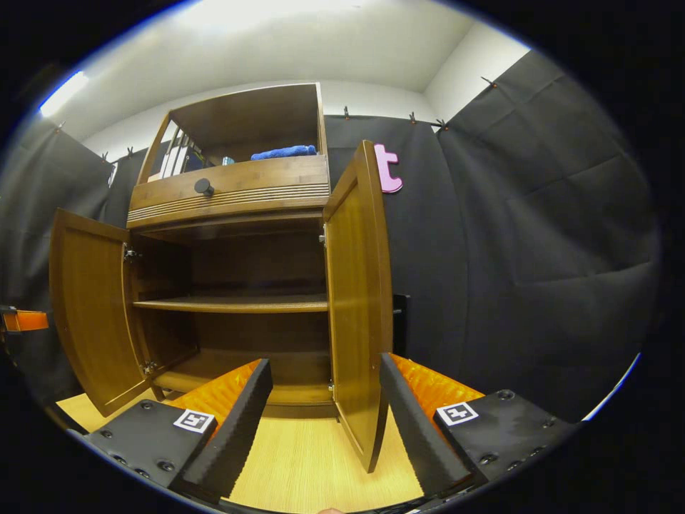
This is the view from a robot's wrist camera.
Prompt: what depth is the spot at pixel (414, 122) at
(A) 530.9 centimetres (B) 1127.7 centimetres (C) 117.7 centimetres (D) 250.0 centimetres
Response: C

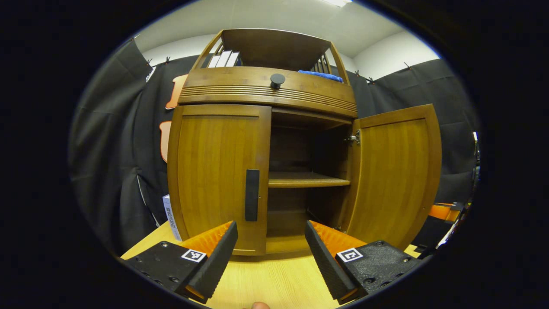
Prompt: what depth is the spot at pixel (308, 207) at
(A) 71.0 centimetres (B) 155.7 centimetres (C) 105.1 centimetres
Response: A

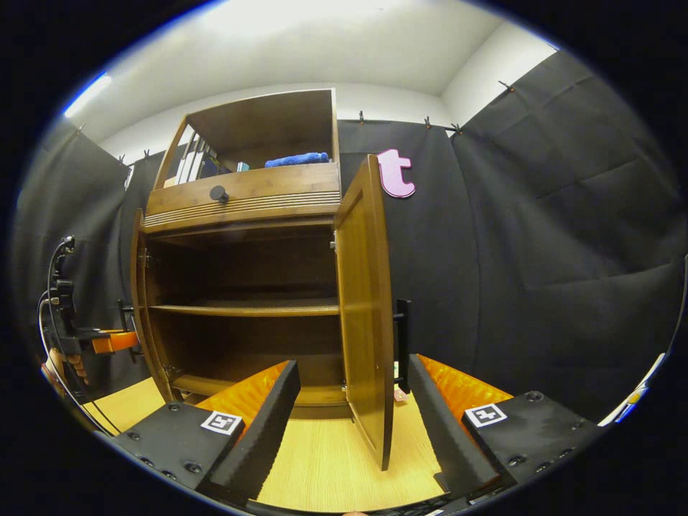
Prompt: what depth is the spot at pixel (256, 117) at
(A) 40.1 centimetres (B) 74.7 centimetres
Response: B

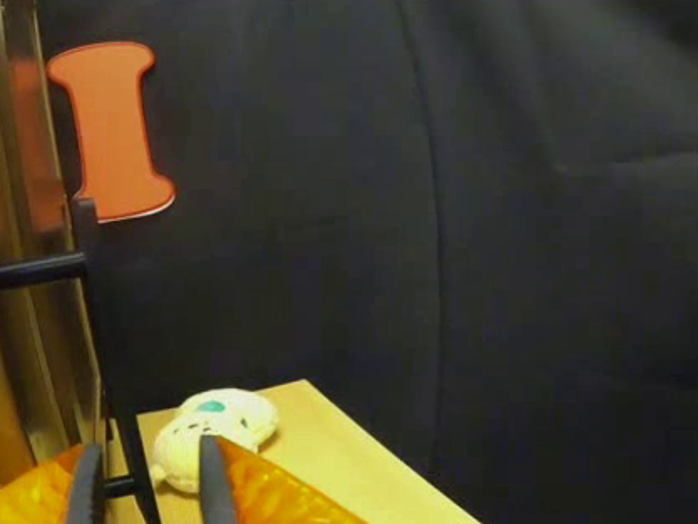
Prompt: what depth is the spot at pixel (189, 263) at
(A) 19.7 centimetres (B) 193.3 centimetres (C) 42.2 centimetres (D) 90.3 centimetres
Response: D

